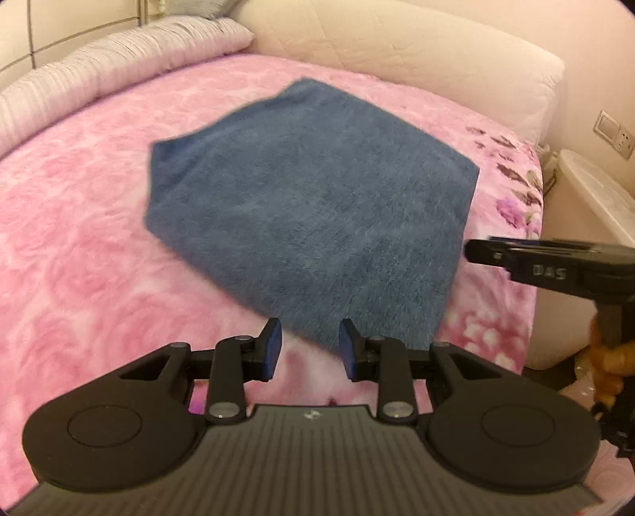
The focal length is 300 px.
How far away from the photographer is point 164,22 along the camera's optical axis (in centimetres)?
65.9

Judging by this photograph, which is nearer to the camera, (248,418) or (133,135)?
(248,418)

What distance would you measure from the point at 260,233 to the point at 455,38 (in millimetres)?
727

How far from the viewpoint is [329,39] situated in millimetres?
694

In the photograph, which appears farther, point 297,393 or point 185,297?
point 185,297

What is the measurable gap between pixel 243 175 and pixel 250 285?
0.301ft

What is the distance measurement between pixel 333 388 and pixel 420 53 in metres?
0.769

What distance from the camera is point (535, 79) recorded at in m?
0.477

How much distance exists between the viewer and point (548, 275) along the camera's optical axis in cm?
13.9

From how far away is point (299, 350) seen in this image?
0.603ft

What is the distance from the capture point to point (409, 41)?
590 millimetres

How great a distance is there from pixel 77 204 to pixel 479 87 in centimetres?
82.4

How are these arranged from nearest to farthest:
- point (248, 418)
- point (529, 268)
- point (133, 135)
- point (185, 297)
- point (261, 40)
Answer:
point (248, 418) → point (529, 268) → point (185, 297) → point (133, 135) → point (261, 40)

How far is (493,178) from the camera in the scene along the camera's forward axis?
36.3 cm

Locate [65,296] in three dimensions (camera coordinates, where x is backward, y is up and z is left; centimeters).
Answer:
(-19.2, -3.8, 21.9)

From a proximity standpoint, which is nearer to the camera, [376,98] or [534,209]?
[534,209]

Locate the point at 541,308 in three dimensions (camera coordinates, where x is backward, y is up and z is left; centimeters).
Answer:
(-58.6, -14.0, -58.3)

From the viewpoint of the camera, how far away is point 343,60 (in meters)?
0.711

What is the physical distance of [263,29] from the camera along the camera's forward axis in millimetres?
770

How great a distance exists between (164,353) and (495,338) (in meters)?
0.222

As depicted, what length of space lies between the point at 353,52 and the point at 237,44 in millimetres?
391

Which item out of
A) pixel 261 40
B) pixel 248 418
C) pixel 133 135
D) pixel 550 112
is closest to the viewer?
pixel 248 418

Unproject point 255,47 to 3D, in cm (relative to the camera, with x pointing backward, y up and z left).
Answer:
(-81.8, 69.8, 19.6)
